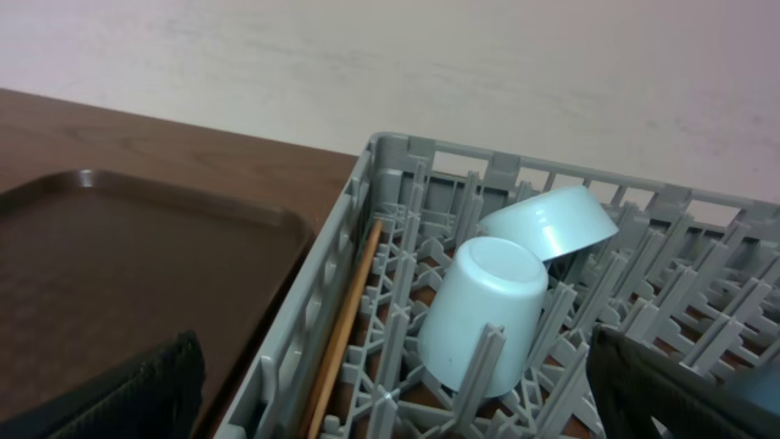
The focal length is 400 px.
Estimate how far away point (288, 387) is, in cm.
19.5
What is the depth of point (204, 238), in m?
0.390
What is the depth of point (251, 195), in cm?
47.3
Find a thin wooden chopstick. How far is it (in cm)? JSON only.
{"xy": [336, 345], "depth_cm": 27.6}
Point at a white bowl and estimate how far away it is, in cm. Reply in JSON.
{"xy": [556, 223], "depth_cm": 29.9}
